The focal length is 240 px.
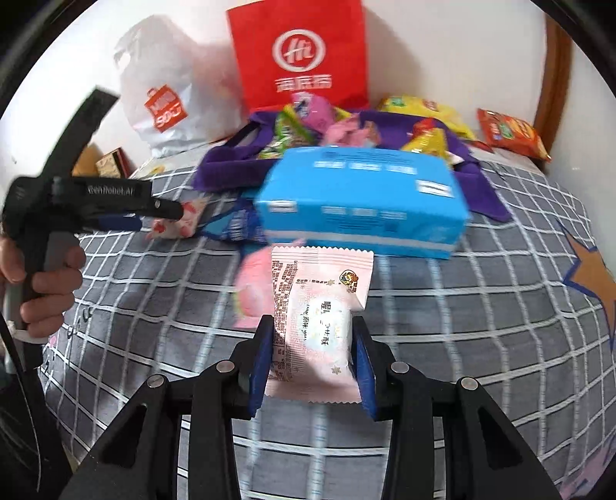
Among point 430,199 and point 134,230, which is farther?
point 134,230

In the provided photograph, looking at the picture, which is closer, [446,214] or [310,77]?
[446,214]

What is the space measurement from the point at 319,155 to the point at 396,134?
22.5 centimetres

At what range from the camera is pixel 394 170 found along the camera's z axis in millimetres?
164

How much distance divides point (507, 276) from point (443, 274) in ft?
0.228

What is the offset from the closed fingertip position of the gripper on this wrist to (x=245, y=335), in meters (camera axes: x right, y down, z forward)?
(-0.049, 0.015, 0.028)

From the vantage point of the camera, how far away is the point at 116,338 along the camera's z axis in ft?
0.501

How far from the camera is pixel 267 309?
0.510 feet

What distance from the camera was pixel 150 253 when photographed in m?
0.221

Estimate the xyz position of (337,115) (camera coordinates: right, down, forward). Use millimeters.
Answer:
(40, -238, 332)

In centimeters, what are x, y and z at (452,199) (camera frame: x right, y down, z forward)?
(10.0, -4.5, 14.5)

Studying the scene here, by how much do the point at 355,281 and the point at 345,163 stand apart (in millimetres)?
110

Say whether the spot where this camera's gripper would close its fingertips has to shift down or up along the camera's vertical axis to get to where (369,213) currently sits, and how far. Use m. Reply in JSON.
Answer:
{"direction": "up", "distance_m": 0.069}

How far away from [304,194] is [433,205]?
0.294ft

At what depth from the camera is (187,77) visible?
277mm

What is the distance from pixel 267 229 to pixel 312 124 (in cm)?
21.7

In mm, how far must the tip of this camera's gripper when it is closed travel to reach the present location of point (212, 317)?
87

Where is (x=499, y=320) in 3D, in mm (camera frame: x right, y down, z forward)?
(147, 46, 140)

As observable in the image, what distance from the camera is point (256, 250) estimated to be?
207 mm

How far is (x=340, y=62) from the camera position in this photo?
0.930 ft

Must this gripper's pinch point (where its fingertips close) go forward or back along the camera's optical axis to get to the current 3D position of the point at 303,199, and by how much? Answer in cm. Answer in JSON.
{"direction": "forward", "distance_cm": 3.0}

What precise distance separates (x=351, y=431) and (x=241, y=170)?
0.860 ft

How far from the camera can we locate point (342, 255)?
11.3cm

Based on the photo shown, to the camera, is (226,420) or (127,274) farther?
(127,274)

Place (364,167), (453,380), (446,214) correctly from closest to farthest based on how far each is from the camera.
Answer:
(453,380) → (446,214) → (364,167)

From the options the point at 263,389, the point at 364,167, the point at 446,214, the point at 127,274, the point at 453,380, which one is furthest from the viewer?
the point at 127,274

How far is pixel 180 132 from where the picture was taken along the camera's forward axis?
369 mm
